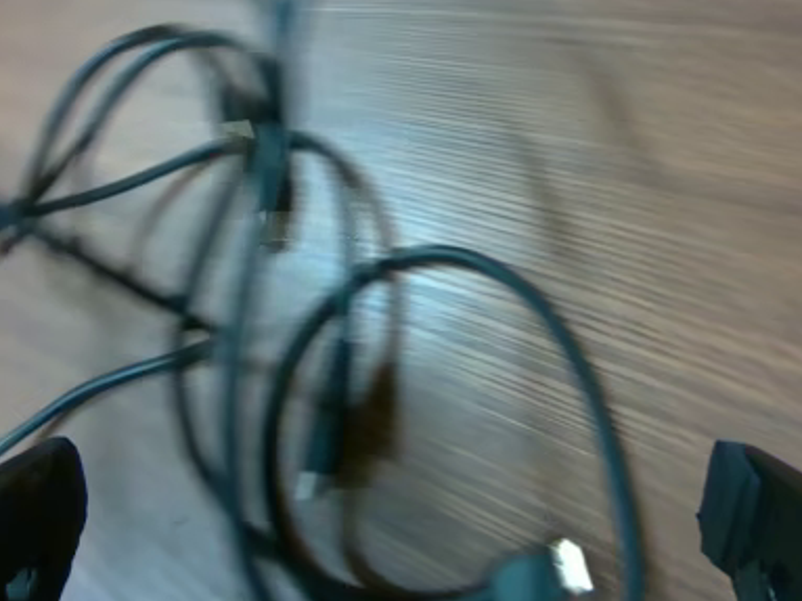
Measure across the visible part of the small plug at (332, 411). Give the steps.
True size ≈ 5.3 cm
Opposite edges: (313, 496), (349, 341)
Size in pixels = √((349 - 313)² + (496 - 341)²) = 159 px
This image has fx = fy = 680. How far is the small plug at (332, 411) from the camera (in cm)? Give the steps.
Depth = focal length × true size / size in pixels = 680 × 5.3 / 159 = 22.7 cm
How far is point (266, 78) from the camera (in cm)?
30.5
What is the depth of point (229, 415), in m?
0.252
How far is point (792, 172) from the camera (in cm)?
20.0
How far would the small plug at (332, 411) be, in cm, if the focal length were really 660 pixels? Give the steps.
Depth = focal length × true size / size in pixels = 660 × 5.3 / 159 = 22.0 cm
